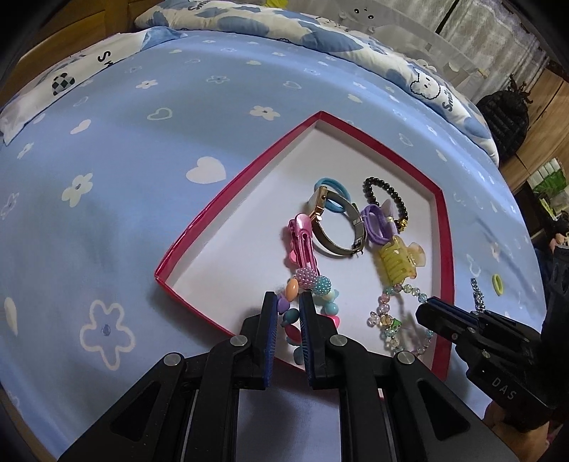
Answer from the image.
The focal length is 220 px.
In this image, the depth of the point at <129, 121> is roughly 19.9 centimeters.
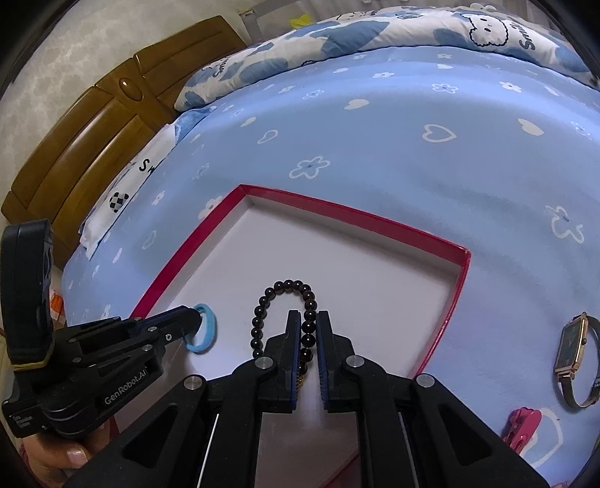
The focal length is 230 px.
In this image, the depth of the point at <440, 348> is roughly 10.1 centimeters.
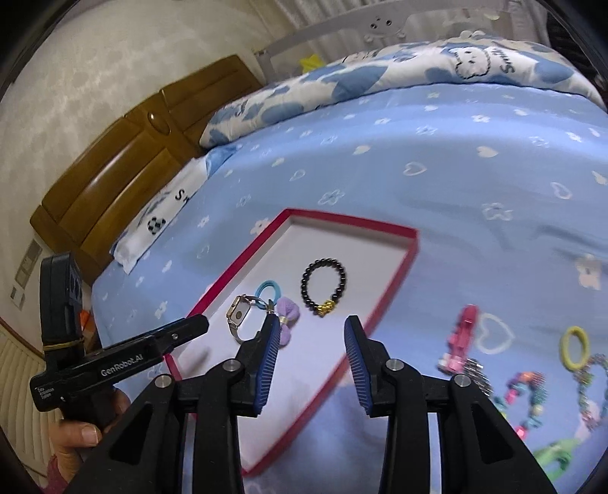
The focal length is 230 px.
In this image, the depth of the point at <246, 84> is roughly 131.1 centimeters.
